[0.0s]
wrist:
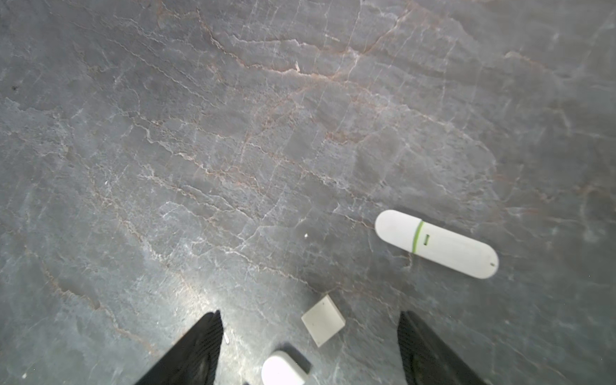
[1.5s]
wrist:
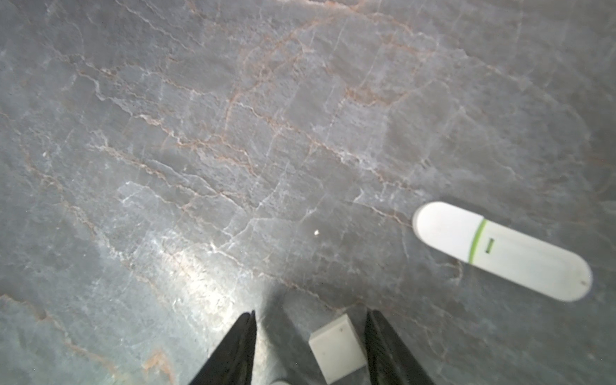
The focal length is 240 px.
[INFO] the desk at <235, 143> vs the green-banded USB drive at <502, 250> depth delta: 1.1 inches
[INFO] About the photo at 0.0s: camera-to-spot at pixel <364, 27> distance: 6.3 inches
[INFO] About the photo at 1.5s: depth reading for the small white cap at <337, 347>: 3.7 inches
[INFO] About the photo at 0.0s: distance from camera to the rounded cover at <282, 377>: 4.8 inches
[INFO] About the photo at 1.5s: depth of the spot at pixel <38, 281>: 4.9 inches
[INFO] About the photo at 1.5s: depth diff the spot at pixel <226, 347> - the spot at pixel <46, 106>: -2.3 inches
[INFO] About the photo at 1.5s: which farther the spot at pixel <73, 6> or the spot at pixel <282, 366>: The spot at pixel <73, 6>
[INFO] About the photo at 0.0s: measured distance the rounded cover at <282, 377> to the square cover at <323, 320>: 1.3 inches
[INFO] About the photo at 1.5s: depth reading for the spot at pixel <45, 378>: 4.7 inches
